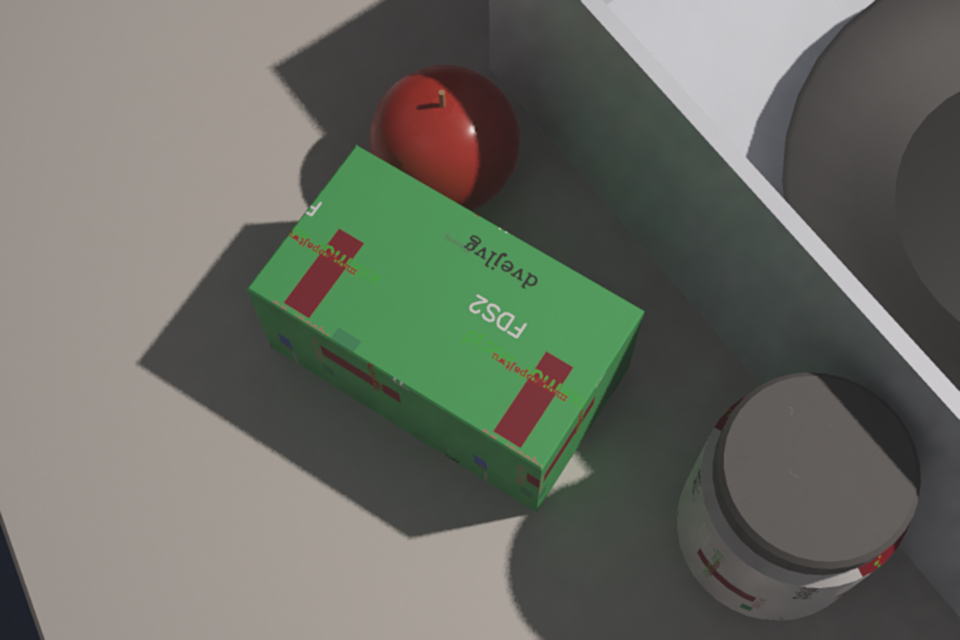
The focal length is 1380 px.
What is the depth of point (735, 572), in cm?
49.3
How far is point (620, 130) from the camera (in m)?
0.547
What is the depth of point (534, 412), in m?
0.506
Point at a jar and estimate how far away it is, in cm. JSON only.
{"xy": [798, 496], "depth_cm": 46.4}
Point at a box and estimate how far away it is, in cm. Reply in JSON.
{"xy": [446, 325], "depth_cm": 51.9}
